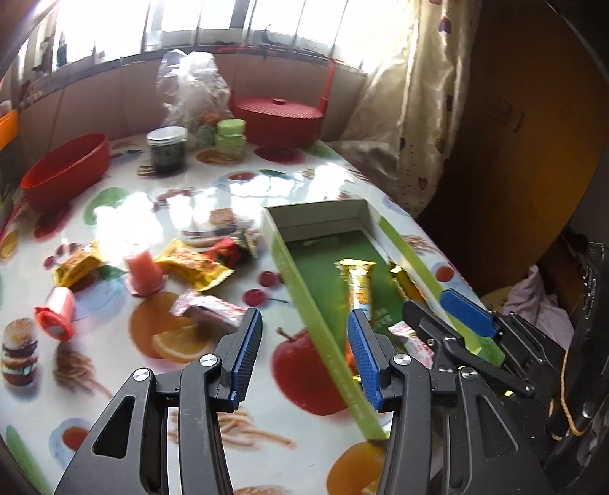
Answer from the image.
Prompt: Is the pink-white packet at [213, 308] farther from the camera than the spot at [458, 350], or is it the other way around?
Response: pink-white packet at [213, 308]

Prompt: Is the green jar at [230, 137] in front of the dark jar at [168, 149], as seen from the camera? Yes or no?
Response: no

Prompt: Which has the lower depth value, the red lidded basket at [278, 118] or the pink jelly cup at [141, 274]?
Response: pink jelly cup

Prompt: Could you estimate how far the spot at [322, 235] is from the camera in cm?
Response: 28.8

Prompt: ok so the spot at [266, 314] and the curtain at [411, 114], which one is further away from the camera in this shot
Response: curtain at [411, 114]

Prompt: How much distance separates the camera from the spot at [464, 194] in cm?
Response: 77.5

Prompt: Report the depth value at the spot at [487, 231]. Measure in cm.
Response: 72.8

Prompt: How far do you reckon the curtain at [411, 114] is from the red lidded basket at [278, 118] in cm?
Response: 44.6

